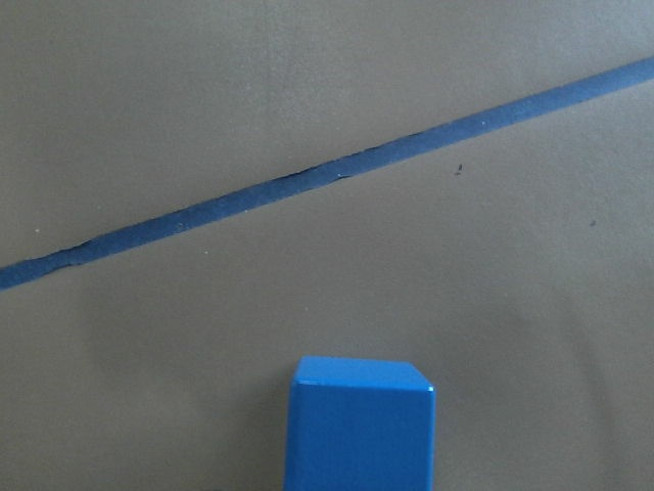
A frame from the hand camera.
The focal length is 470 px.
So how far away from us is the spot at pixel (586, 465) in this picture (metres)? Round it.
0.21 m
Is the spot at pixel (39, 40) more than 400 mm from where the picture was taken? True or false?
false
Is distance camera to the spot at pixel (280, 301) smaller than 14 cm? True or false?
false
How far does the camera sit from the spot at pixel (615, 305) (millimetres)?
212 mm
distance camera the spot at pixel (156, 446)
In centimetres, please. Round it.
21 cm
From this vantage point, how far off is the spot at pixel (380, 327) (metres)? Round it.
0.21 m
